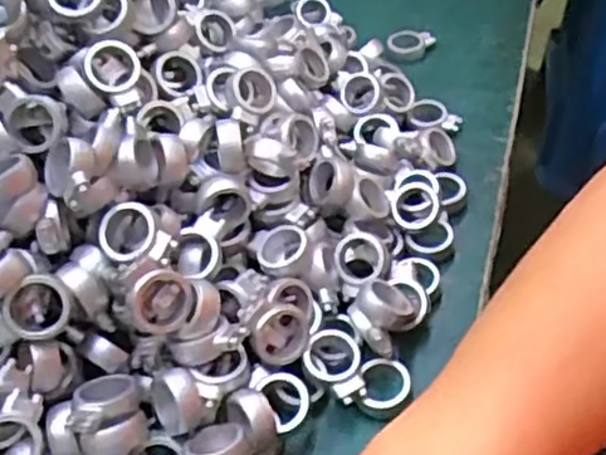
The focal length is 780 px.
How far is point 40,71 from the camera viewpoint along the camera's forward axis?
389mm

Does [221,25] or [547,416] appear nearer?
[547,416]

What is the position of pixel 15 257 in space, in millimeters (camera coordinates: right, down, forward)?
(-116, 11, 327)

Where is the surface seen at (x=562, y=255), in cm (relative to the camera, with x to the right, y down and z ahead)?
(10.8, 1.2, 31.9)

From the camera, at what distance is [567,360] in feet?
0.940

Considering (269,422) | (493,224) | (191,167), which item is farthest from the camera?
(493,224)

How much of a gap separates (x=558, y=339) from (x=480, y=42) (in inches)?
11.50

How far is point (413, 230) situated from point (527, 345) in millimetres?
129

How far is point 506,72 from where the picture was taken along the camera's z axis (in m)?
0.501

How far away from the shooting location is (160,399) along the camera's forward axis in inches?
13.19

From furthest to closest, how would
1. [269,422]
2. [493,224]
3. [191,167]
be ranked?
1. [493,224]
2. [191,167]
3. [269,422]

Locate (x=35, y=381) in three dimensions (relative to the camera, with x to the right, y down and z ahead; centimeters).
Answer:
(-10.8, 6.2, 33.1)

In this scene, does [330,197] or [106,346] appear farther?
[330,197]

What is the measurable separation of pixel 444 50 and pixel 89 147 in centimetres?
27.9

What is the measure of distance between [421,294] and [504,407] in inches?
4.36

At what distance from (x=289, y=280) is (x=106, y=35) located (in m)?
0.143

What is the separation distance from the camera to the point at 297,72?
42.5 cm

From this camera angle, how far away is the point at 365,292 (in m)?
0.363

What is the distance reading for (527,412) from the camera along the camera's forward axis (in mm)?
270

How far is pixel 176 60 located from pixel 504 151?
196 mm

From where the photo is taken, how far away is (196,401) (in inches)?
12.95

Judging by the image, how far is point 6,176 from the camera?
0.330 meters
